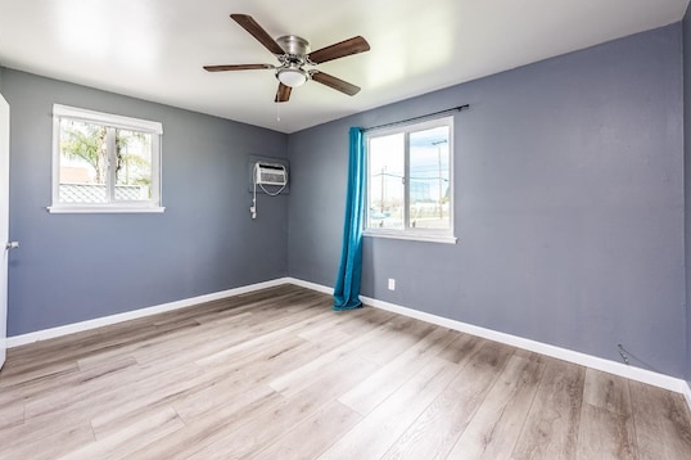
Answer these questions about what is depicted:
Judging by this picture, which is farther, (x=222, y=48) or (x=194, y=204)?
(x=194, y=204)

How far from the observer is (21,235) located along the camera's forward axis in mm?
2633

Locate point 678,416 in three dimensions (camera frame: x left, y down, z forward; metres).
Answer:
(-1.91, 1.06, 1.84)

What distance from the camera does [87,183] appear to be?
3.01 m

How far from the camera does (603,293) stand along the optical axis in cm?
229

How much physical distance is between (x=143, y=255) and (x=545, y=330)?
3.97 metres

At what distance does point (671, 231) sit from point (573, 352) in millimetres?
1083

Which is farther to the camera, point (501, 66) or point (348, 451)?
point (501, 66)

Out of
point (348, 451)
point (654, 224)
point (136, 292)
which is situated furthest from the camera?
point (136, 292)

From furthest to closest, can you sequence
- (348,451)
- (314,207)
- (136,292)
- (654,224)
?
(314,207) → (136,292) → (654,224) → (348,451)

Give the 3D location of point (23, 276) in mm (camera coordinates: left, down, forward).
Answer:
(2820, 400, 2656)

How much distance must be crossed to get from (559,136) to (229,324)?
342 centimetres

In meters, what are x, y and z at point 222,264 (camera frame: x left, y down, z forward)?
(1.62, 0.43, 4.02)

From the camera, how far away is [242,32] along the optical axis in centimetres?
201

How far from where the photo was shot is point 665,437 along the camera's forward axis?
168 centimetres

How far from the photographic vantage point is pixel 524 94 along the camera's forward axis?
2539 mm

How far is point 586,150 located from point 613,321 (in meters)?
1.26

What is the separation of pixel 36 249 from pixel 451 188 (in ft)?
12.7

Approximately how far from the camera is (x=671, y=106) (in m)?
1.99

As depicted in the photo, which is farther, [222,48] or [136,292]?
[136,292]

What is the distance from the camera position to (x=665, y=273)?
2.07 m

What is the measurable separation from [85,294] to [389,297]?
3124mm

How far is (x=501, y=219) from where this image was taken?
272 cm
